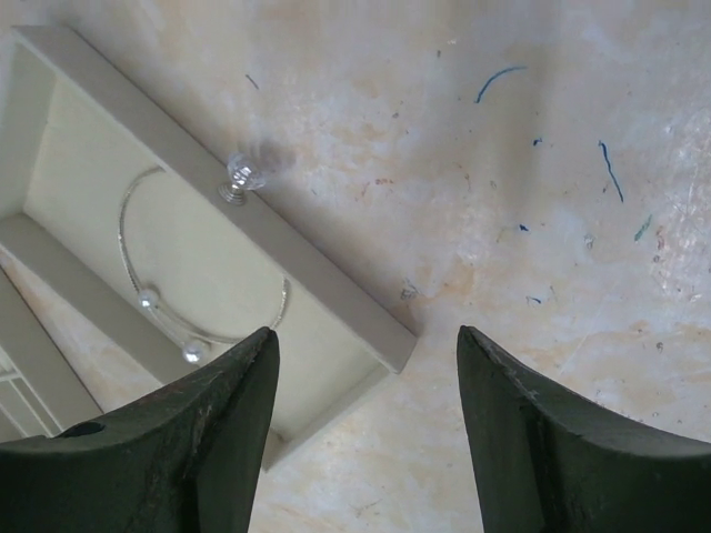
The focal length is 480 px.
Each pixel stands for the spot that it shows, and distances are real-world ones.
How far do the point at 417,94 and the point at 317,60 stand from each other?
0.044 meters

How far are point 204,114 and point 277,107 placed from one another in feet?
0.129

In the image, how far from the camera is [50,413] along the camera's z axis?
0.356 m

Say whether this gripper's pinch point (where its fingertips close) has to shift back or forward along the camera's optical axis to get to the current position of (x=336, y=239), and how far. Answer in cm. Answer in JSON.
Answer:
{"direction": "forward", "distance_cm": 8.3}

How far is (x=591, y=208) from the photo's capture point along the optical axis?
18.0 cm

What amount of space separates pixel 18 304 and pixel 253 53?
0.895 ft

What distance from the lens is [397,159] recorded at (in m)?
0.202

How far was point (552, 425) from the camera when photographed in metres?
0.074

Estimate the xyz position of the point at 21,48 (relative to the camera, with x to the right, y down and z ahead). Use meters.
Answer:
(-0.147, -0.096, 0.218)

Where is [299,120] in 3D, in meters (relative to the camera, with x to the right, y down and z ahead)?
(-0.024, -0.064, 0.212)

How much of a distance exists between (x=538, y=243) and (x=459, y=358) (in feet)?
0.243

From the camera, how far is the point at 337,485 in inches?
12.48

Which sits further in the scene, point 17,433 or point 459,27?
point 17,433

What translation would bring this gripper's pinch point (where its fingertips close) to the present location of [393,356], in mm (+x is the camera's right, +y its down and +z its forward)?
(14, 20, 70)

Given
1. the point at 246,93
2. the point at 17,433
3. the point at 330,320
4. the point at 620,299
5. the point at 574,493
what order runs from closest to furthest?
the point at 574,493, the point at 620,299, the point at 246,93, the point at 330,320, the point at 17,433

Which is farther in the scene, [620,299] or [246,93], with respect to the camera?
[246,93]

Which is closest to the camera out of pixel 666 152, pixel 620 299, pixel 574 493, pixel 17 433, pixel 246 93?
pixel 574 493

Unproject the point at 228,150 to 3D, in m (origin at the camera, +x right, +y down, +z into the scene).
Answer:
(-0.060, -0.055, 0.232)

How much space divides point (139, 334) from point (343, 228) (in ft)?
0.516

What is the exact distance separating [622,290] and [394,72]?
4.98 inches

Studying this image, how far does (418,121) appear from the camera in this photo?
0.629 feet

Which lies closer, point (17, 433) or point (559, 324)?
point (559, 324)

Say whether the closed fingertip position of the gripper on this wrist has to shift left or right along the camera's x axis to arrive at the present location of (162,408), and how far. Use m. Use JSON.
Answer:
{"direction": "left", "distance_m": 0.038}

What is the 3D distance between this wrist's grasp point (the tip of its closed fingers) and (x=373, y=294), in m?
0.089

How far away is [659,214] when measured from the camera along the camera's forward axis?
0.565 feet

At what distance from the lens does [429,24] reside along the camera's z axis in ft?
0.573

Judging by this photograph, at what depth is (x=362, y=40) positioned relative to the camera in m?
0.186
